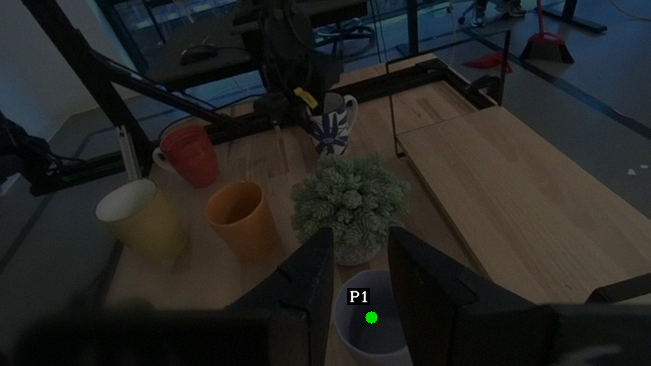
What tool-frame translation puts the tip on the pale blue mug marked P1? Right 3.3 centimeters; down 20.5 centimeters; forward 18.6 centimeters.
